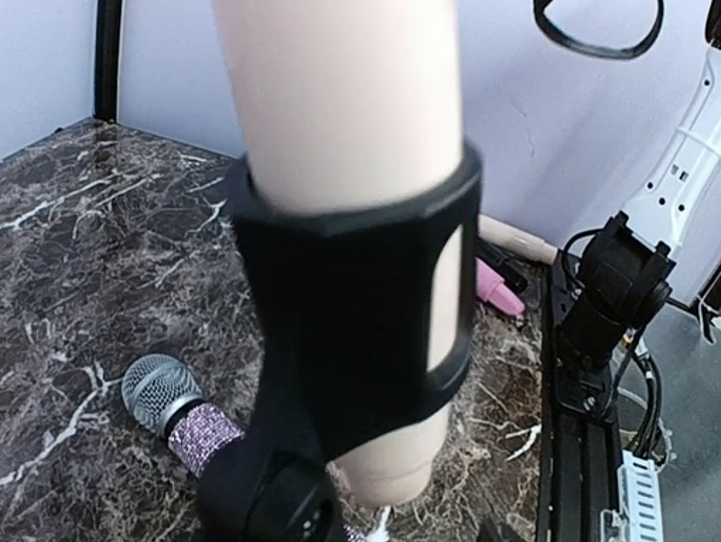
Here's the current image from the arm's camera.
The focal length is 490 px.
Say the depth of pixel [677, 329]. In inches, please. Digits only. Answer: 22.4
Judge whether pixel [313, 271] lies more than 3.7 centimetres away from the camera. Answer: yes
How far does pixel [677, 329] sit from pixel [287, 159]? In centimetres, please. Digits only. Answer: 68.5
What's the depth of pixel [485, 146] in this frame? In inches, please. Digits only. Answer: 24.2
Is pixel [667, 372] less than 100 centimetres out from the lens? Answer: yes
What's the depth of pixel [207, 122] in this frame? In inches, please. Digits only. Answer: 27.9
